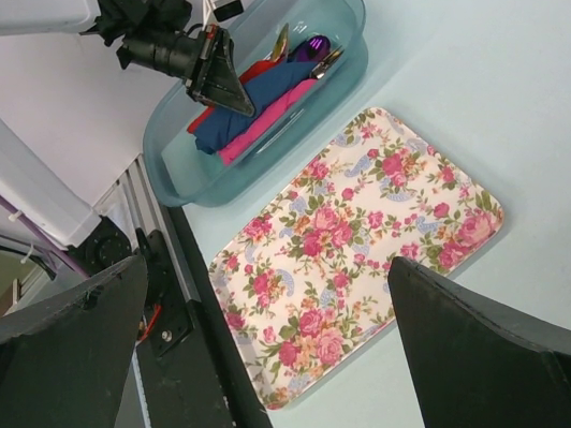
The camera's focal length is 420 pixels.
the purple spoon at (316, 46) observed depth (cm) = 57
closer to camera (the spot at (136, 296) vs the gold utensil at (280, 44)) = spot at (136, 296)
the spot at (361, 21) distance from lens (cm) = 46
